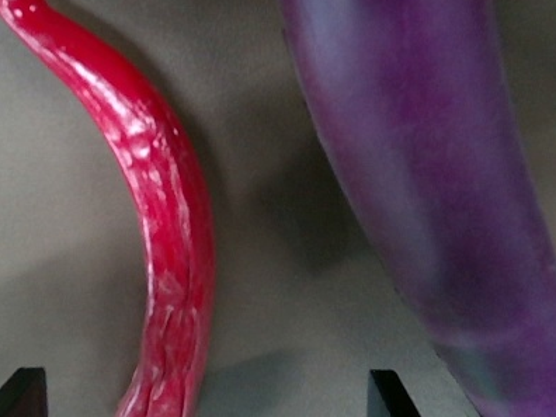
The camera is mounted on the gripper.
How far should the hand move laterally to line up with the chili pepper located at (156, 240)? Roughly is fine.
12mm to the left

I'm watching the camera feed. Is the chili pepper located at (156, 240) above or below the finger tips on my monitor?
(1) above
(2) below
1

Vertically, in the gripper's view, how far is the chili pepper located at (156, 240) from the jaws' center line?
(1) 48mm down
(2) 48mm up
2

